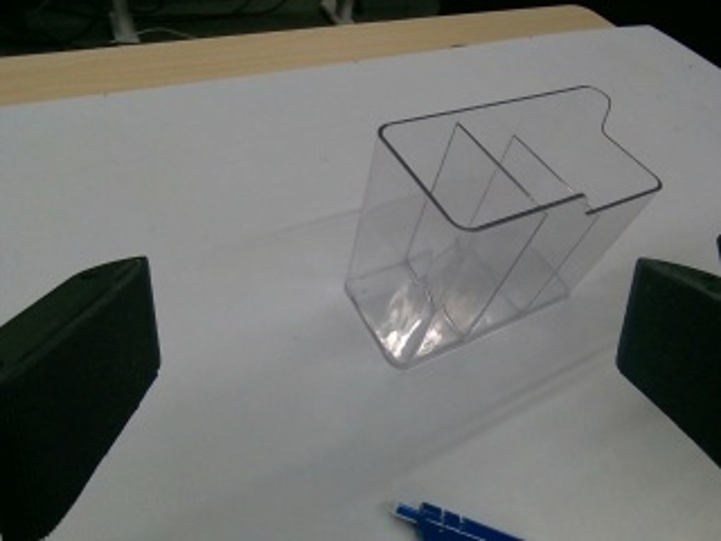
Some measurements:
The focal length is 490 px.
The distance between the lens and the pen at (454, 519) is 196 millimetres.
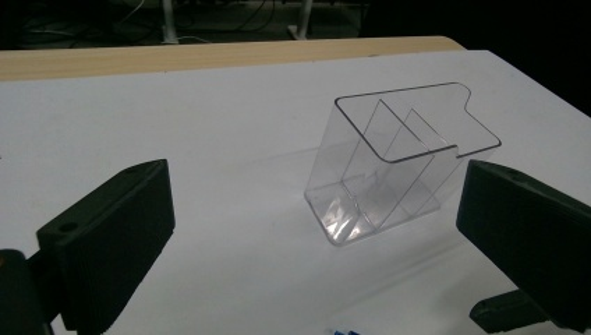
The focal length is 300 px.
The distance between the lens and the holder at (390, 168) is 173 millimetres.
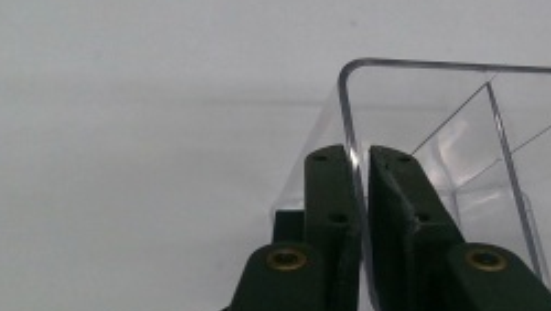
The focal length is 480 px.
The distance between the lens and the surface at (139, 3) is 229 millimetres.
